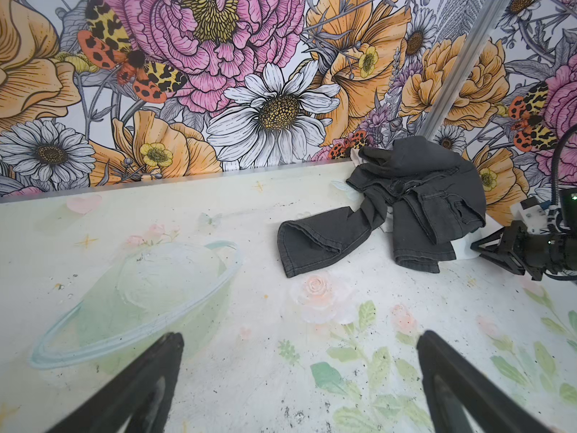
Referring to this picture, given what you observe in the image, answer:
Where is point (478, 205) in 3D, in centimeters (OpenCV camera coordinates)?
(42.6, -2.3, 51.9)

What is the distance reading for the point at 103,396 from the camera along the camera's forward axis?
0.217 feet

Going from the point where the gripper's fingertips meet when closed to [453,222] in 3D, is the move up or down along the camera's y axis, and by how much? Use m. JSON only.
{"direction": "up", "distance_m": 0.038}

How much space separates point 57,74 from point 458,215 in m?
0.749

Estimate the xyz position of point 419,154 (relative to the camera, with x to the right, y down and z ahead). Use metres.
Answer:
(0.302, -0.134, 0.540)

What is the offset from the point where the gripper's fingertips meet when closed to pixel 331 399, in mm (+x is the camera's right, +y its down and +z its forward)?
(52, 169, 218)

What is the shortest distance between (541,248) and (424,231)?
179mm

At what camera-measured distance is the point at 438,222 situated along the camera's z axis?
474mm

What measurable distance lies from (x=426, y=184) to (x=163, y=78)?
1.871 feet

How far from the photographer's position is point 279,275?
0.425 meters

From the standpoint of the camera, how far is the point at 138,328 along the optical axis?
0.342 m

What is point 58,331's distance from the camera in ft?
1.078

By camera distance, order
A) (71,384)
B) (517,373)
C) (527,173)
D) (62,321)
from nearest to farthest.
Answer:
1. (71,384)
2. (62,321)
3. (517,373)
4. (527,173)

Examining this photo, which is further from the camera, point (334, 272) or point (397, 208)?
point (397, 208)

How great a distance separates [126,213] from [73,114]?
18.2 centimetres

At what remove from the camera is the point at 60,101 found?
425 millimetres

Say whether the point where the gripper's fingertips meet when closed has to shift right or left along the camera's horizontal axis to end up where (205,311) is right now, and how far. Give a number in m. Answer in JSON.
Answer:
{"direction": "left", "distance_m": 0.124}

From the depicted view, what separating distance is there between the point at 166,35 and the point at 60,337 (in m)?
0.445

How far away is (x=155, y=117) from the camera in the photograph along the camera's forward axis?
19.40 inches

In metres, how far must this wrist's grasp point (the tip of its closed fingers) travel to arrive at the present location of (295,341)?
0.286

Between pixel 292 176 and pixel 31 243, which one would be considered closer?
pixel 31 243

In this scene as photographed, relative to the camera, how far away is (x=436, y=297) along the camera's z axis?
0.437m

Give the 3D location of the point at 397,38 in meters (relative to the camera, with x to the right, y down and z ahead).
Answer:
(0.273, -0.413, 0.577)

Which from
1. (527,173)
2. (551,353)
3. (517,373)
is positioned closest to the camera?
(517,373)

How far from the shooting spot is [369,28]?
534 mm

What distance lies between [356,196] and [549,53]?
551 mm

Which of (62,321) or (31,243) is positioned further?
(31,243)
